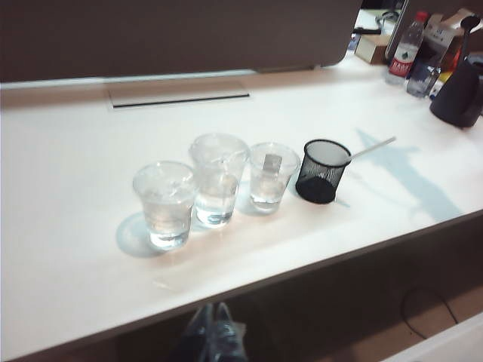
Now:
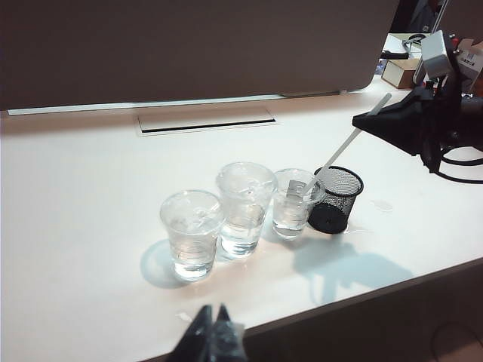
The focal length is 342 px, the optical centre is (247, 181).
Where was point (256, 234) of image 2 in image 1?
[230, 204]
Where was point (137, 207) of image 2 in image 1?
[111, 182]
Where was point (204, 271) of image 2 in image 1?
[180, 240]
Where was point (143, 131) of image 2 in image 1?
[114, 106]
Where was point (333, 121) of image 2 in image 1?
[308, 96]
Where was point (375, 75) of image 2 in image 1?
[348, 51]
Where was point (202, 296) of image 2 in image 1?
[178, 264]
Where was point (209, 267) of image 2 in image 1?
[185, 236]
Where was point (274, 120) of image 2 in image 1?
[248, 95]
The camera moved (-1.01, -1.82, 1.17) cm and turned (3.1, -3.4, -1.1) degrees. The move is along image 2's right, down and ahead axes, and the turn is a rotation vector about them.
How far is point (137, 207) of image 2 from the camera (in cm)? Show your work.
Match in image 1: (111, 182)
Lens distortion: small
Corrected for the turn = (111, 182) rotated by (-3.1, 3.4, 1.1) degrees = (134, 198)
Shift in y = 198 - 207 = -9 px, too small to triangulate
Depth by eye ~ 65.9 cm
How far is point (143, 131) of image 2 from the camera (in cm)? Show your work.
Match in image 1: (114, 106)
Lens distortion: small
Corrected for the turn = (114, 106) rotated by (-3.1, 3.4, 1.1) degrees = (139, 124)
Shift in y = 124 - 131 = -7 px, too small to triangulate
Depth by eye ~ 87.4 cm
